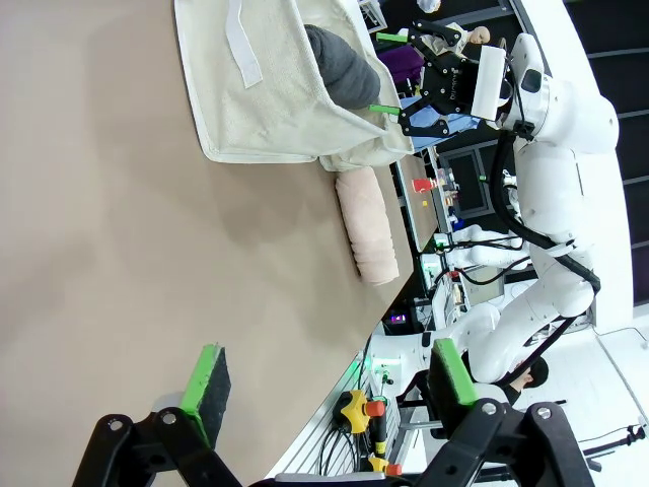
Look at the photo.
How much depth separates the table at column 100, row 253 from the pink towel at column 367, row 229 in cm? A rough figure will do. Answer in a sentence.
Along the depth axis, the pink towel at column 367, row 229 lies beyond the table at column 100, row 253 by 42 cm.
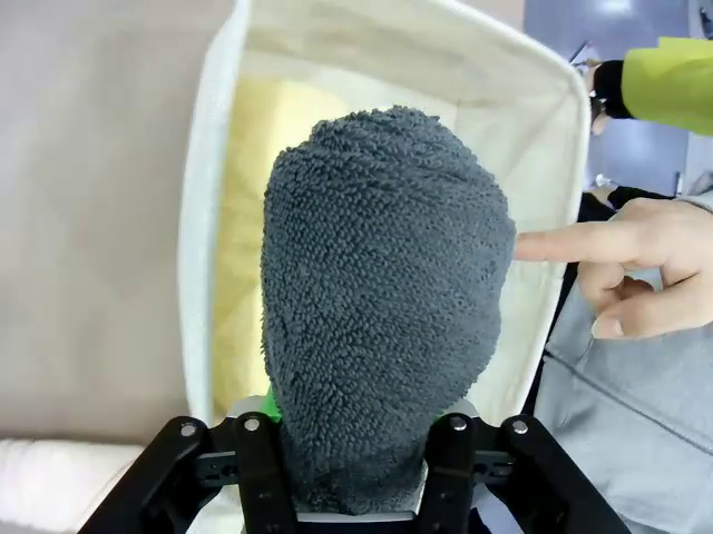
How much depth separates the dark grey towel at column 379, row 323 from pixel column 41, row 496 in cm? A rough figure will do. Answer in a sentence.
Along the depth axis, pixel column 41, row 496 lies beyond the dark grey towel at column 379, row 323 by 12 cm.
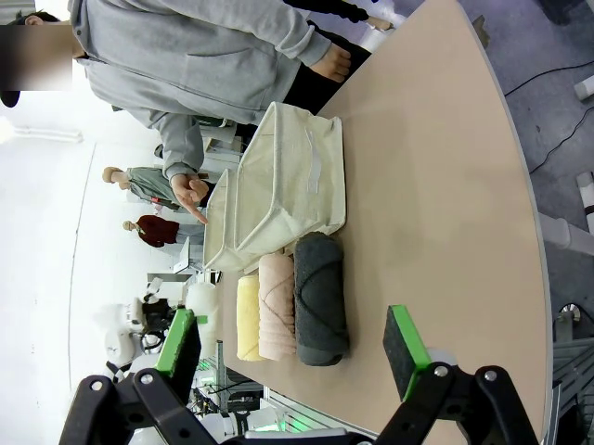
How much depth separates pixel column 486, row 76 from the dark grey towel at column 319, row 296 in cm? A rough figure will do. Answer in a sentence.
Along the depth axis, the dark grey towel at column 319, row 296 lies beyond pixel column 486, row 76 by 18 cm.
